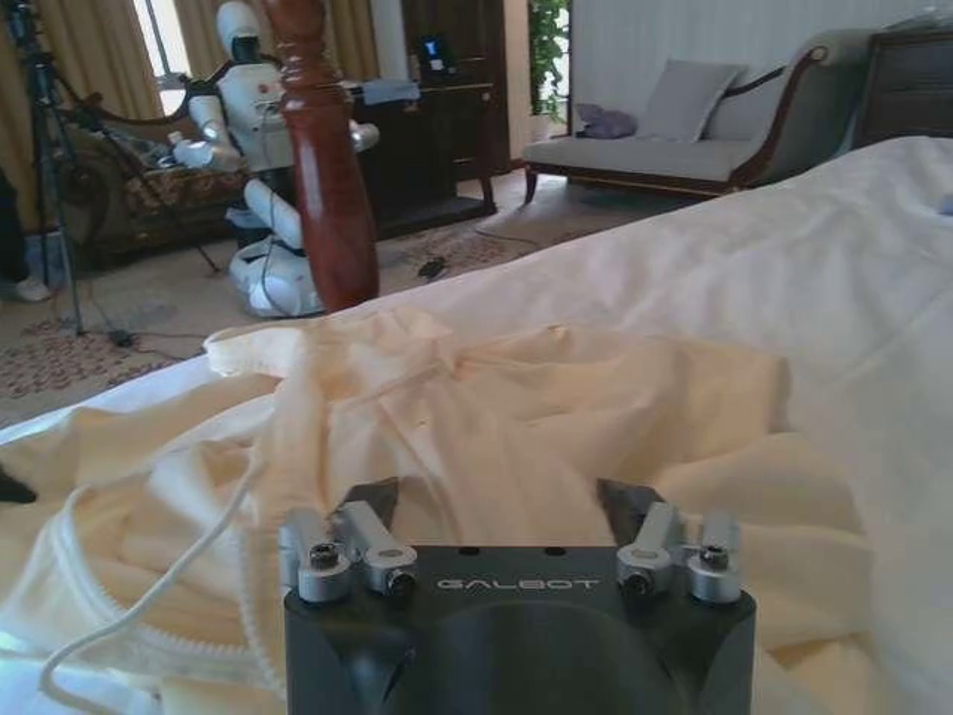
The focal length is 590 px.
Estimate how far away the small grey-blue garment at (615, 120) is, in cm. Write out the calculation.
Actual span ≈ 33.9 cm
Edge pixels: (582, 120), (635, 120)
Span in the image = 635 - 582 = 53 px
Depth = focal length * actual span / span in the image = 590 * 33.9 / 53 = 377.4 cm
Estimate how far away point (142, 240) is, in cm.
319.8
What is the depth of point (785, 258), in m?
0.65
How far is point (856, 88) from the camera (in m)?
2.77
